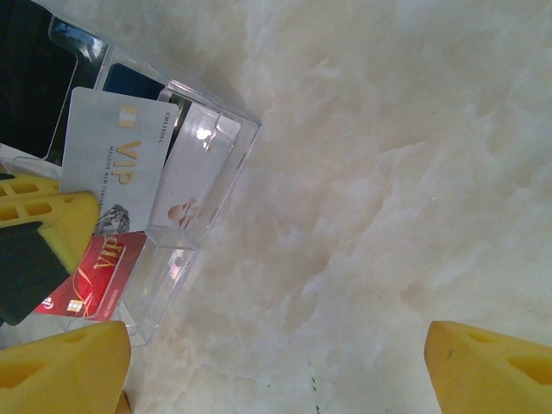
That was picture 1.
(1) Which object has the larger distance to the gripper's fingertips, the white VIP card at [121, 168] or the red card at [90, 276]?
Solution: the red card
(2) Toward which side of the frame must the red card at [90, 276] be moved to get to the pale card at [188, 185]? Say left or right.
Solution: right
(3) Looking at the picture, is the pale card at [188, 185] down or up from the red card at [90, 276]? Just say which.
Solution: up
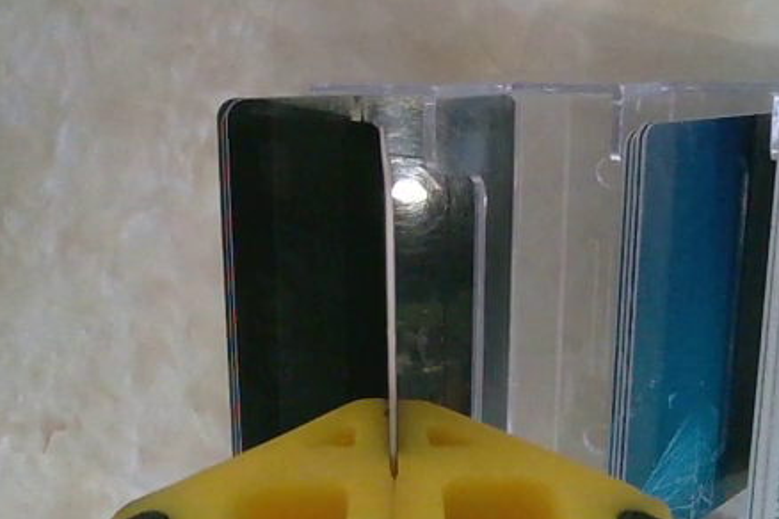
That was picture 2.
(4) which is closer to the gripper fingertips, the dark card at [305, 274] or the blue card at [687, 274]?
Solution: the dark card
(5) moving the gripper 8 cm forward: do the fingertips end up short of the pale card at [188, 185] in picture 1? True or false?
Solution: true
